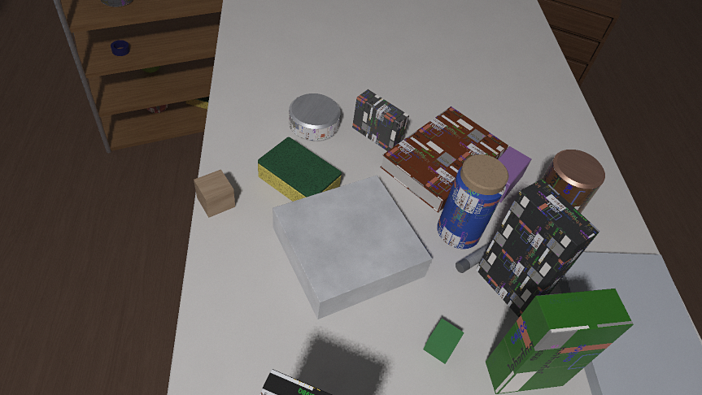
[request] please estimate depth for the sponge @ <297, 171>
No need to be exact.
[reply] Maybe 0.81 metres.
[request] So which is further, the surface at <489, 277> or the box @ <379, 120>?
[reply] My answer is the box @ <379, 120>.
[request] distance camera the block @ <443, 340>
No need to be exact.
[reply] Approximately 0.68 metres.
[request] Judge whether the surface at <199, 154> lies more than 1 metre away from the camera. Yes or no?
[reply] Yes
[request] What's the depth of the surface at <333, 87> in this frame? No need to be exact.
[reply] The camera is 0.99 metres from the surface at <333, 87>.
[request] Compared to the surface at <490, 115>, how much farther from the lens is the surface at <195, 151>? No need to be exact.
[reply] 0.77 metres behind.
[request] What's the depth of the surface at <329, 99> in this frame? No need to be exact.
[reply] About 0.92 metres from the camera.
[request] Where along the depth axis is the surface at <565, 305>, counting from the camera? No need to be exact.
[reply] Roughly 0.56 metres from the viewpoint.
